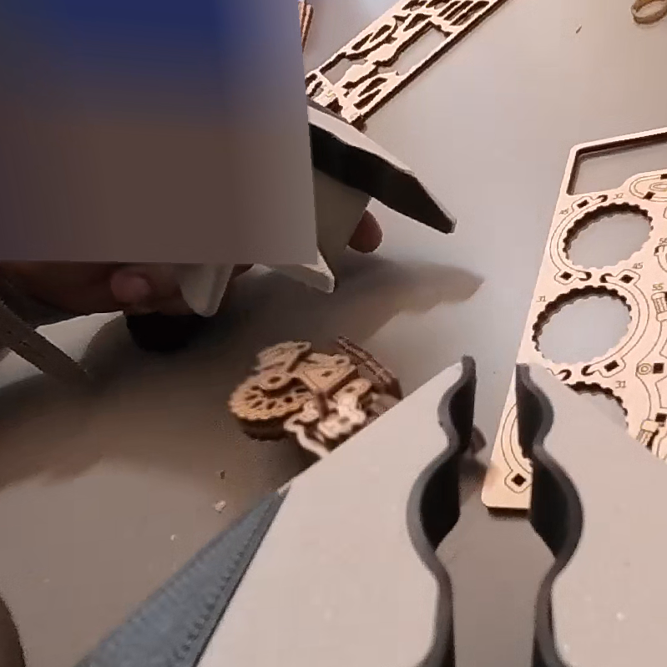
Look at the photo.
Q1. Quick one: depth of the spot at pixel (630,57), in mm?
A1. About 302 mm.

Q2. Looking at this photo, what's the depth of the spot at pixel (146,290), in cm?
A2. About 31.4 cm.

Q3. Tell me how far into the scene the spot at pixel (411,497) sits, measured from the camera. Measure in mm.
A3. About 92 mm.

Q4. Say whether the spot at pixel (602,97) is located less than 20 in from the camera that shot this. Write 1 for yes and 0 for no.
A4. 1

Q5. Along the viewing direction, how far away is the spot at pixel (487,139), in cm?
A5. About 32.2 cm.

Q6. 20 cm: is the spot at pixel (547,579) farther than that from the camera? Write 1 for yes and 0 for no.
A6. 0

